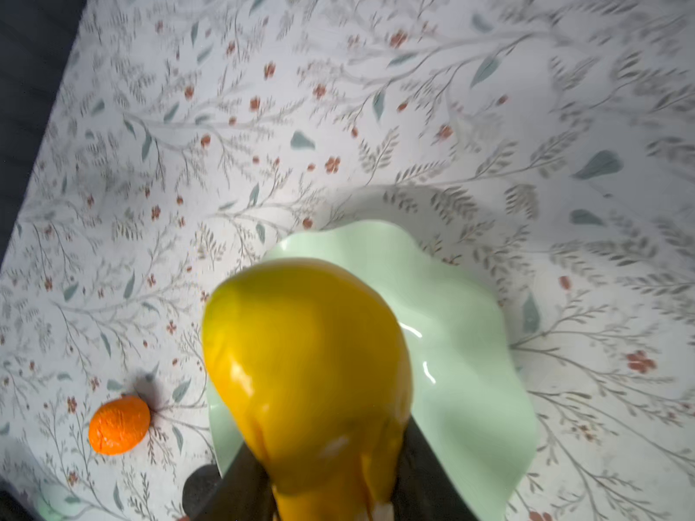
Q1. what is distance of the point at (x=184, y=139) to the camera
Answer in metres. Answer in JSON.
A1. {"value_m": 0.356}

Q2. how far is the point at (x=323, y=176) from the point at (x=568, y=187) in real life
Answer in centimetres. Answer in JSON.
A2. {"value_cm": 20.8}

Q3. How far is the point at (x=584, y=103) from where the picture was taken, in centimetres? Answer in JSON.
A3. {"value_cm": 23.5}

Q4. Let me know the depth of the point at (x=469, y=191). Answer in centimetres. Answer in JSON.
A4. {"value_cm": 25.2}

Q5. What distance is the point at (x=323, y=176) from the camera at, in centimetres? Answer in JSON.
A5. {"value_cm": 29.4}

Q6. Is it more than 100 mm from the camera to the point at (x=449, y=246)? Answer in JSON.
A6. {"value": true}

